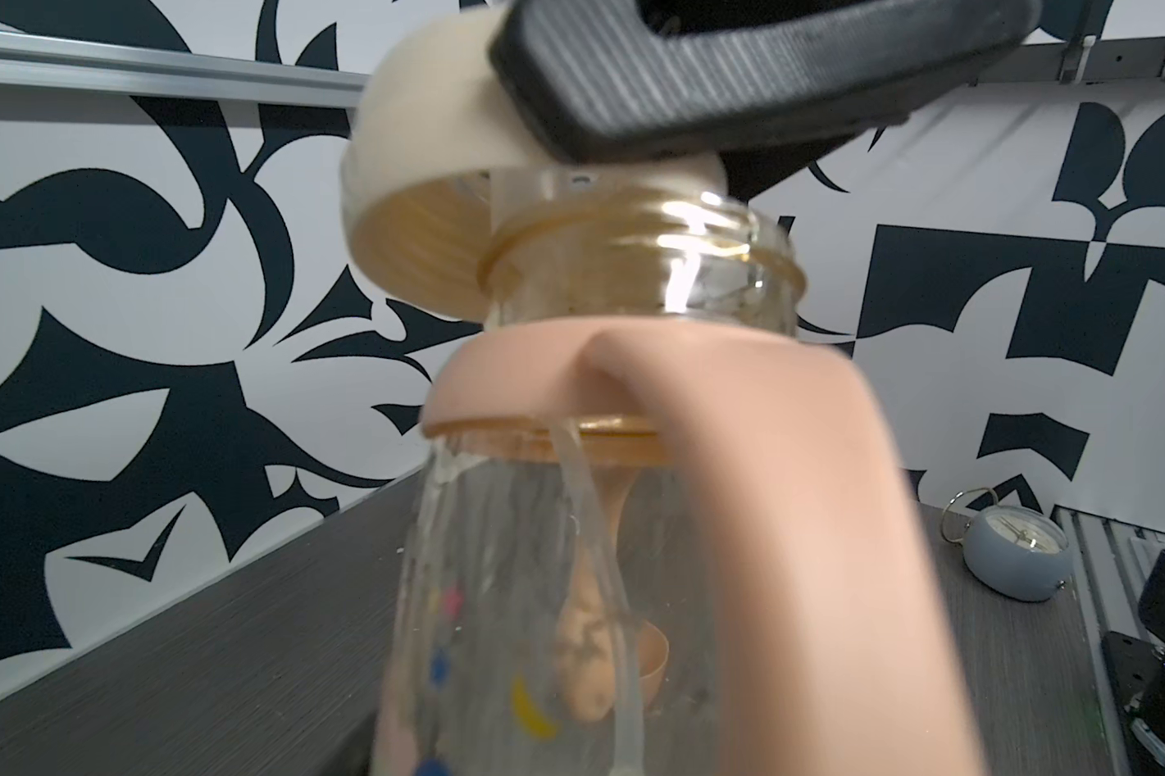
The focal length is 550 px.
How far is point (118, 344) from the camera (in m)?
0.452
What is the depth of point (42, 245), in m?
0.403
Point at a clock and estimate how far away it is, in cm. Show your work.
Pixel: (1015, 545)
Opposite edges: (981, 580), (1029, 509)
Span in pixels = √((1029 − 981)² + (580 − 509)²) = 86 px
True span ≈ 8.7 cm
Distance from the camera = focal length × true span ÷ span in pixels = 550 × 8.7 ÷ 86 = 55.6 cm
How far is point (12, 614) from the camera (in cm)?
42.7
